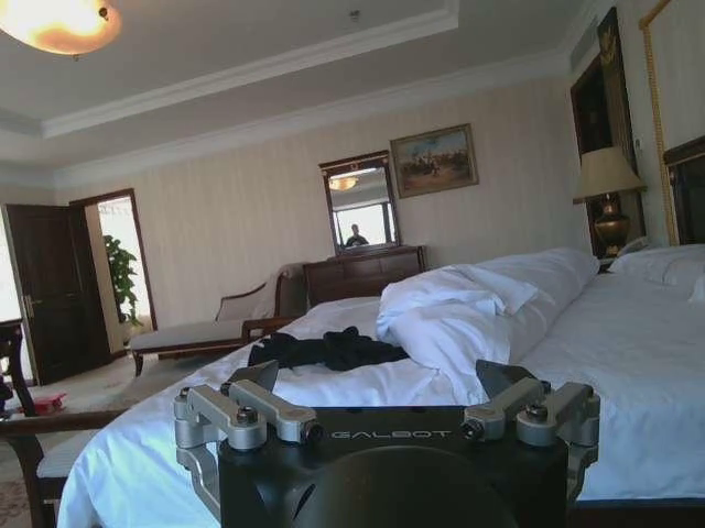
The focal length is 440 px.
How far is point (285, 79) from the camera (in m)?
3.72
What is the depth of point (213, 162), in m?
4.84
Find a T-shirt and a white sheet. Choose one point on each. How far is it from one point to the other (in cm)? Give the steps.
T-shirt: pixel (328, 350), depth ~ 115.6 cm
White sheet: pixel (640, 352), depth ~ 99.0 cm
Offset across the image ~ 72.6 cm
Depth offset = 115.6 - 99.0 = 16.6 cm
Distance = sqrt(offset across the image**2 + depth offset**2) = sqrt(72.6**2 + 16.6**2) = 74.5 cm
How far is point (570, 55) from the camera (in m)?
3.89
